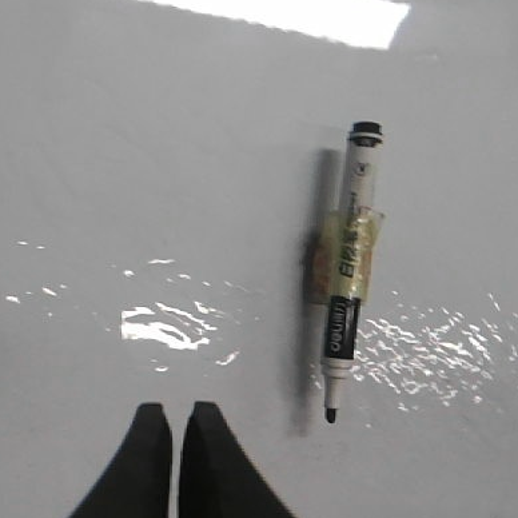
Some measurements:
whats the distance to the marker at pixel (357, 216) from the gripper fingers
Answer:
19.9 cm.
